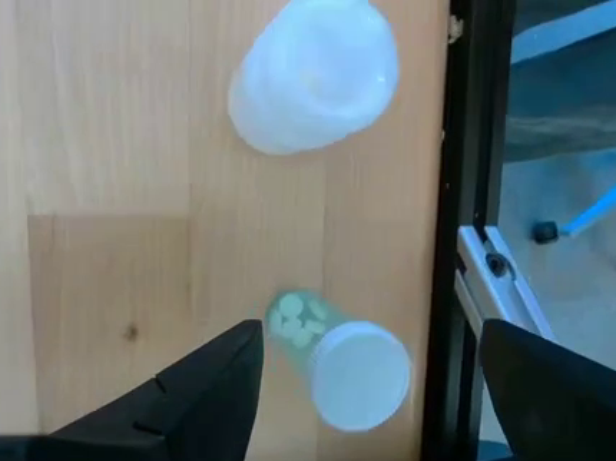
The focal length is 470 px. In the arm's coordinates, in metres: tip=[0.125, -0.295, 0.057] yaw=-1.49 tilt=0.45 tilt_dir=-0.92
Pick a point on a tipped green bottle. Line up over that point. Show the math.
Tipped green bottle: pixel (337, 358)
Going straight down, the gripper lands at: (363, 339)
Offset right in the image ≈ -0.006 m
Offset up in the image ≈ -0.004 m
Image right, in the arm's axes = (cos(yaw), sin(yaw)) = (cos(-1.49), sin(-1.49)) = (0.081, -0.997)
Image up, in the arm's axes = (-sin(yaw), cos(yaw)) = (0.997, 0.081)
Move = offset right × image right + offset up × image up = -0.006 × (0.081, -0.997) + (-0.004) × (0.997, 0.081) = (-0.004, 0.006) m
Target = tip + move = (0.125, -0.295) + (-0.004, 0.006) = (0.121, -0.289) m
Distance to move = √((-0.004)² + 0.006²) = 0.007 m
Already lined up (within 0.02 m)? 0.007 < 0.02, so yes
